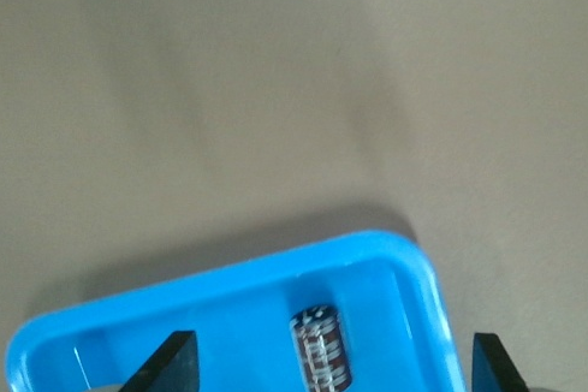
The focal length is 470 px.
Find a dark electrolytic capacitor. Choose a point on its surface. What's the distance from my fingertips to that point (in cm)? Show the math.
Where the fingertips would meet: at (335, 358), depth ≈ 16.4 cm
Dark electrolytic capacitor: at (316, 330), depth ≈ 26.8 cm
Forward = object depth - fingertip depth = 26.8 - 16.4 = 10.4 cm
Right of the fingertips ≈ -1.7 cm
Down from the fingertips ≈ 2.3 cm
Distance = √(forward² + right² + down²) = √(10.4² + (-1.7)² + 2.3²) = 10.8 cm
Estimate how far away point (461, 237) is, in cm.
28.8
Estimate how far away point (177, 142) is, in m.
0.284
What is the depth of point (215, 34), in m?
0.274
